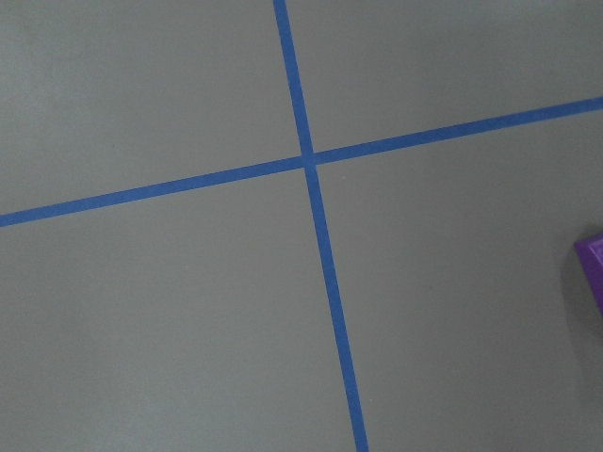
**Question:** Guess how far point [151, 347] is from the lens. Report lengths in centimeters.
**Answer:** About 36.6 cm.

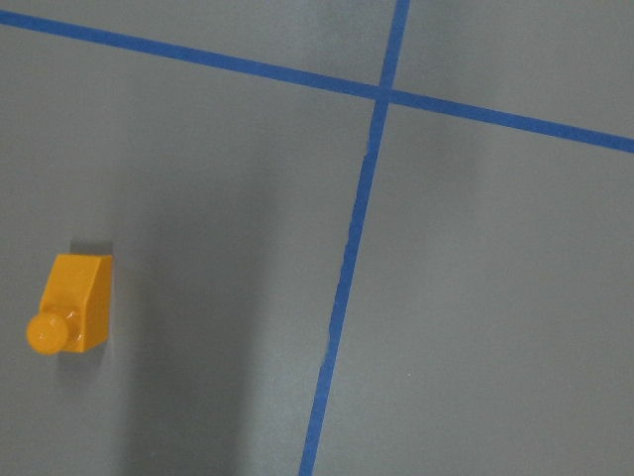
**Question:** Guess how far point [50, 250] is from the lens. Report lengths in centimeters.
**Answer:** About 34.0 cm.

